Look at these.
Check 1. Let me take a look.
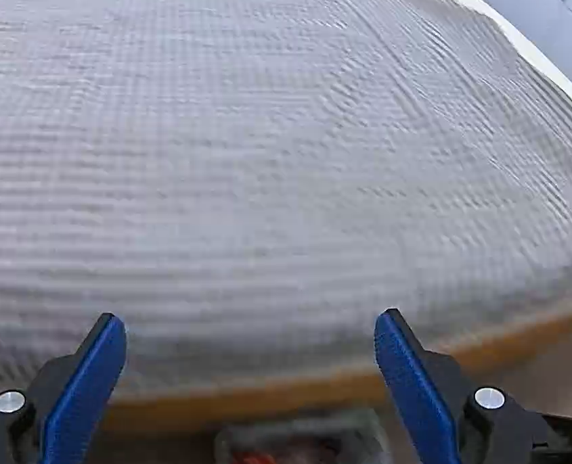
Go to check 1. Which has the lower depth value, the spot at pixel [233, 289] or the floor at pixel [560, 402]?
the spot at pixel [233, 289]
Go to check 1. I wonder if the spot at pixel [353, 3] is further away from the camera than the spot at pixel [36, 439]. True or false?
true
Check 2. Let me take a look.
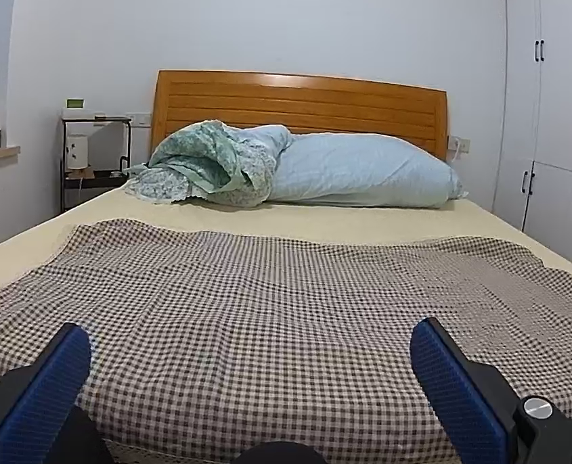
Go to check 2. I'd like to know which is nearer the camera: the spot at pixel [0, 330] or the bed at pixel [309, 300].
the spot at pixel [0, 330]
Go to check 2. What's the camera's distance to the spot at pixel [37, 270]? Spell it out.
seventy-four centimetres
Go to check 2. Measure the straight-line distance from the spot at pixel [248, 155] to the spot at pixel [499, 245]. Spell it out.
eighty-nine centimetres
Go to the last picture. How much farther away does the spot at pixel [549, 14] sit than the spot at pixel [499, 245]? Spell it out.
forty-nine centimetres
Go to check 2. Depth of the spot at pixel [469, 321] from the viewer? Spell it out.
seventy-four centimetres
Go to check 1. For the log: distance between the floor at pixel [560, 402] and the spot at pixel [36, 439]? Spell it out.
ninety-eight centimetres
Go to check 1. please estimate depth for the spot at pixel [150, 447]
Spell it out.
fifty-four centimetres
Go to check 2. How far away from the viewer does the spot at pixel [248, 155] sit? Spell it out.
one hundred forty-five centimetres
